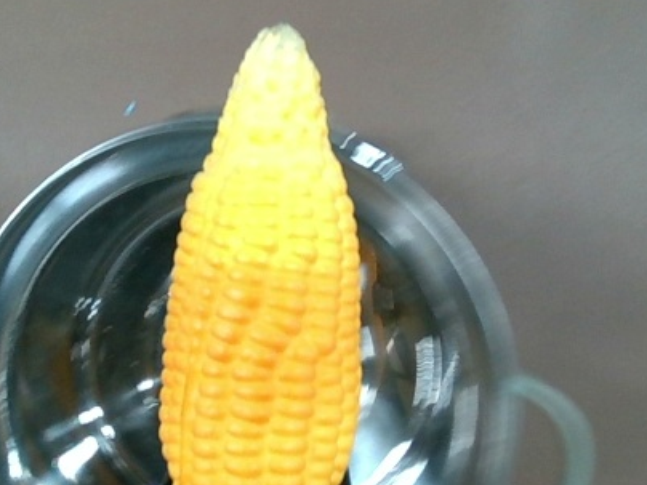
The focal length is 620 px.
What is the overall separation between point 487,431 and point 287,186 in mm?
140

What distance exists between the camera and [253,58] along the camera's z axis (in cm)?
12.8

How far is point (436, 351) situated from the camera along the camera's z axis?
247 mm

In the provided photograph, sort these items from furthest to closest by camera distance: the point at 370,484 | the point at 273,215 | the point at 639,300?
the point at 639,300 → the point at 370,484 → the point at 273,215

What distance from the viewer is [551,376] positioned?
370 mm

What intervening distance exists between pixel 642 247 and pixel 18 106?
1.284 ft

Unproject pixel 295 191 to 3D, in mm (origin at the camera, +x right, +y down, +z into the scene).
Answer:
(-6, -10, 123)

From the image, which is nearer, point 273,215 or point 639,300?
point 273,215

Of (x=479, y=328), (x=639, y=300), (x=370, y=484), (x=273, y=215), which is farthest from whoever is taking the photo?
(x=639, y=300)

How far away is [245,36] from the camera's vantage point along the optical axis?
379mm

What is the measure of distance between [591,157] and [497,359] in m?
0.203

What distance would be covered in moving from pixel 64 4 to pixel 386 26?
0.201 m

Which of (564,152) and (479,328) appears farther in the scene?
(564,152)

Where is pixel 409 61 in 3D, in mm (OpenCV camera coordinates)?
(50, -107, 373)

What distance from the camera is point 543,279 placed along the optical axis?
370mm

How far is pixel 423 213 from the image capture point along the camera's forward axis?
8.34 inches

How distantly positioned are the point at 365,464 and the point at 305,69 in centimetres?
22.0

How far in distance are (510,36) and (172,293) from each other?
307 mm

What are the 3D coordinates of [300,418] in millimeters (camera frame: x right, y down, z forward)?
(-5, 35, 122)

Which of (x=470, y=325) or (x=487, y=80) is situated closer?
(x=470, y=325)

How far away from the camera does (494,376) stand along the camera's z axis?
0.706 feet

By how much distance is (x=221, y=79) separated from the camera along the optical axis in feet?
1.248

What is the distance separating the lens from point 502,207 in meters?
0.371
